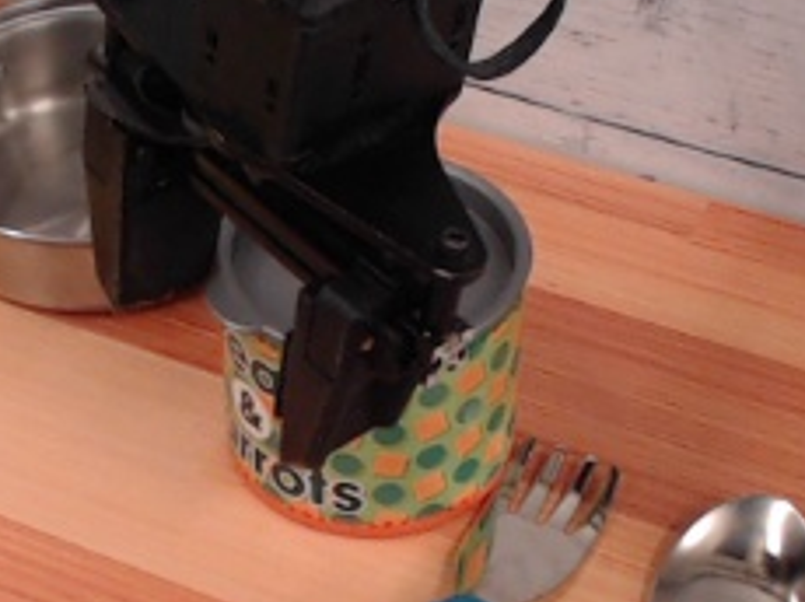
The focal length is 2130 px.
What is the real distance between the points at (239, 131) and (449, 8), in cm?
4.3
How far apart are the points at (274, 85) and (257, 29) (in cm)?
1.0
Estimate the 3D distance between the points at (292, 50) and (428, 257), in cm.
4.2
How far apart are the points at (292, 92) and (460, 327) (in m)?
0.05
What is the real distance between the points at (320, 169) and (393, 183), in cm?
1.3
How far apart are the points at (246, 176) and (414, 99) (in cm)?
3.5
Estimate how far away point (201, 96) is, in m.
0.39
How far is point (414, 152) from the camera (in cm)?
38.2
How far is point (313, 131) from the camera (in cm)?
37.2
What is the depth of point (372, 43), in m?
0.37
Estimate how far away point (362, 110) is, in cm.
37.8
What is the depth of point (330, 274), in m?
0.39
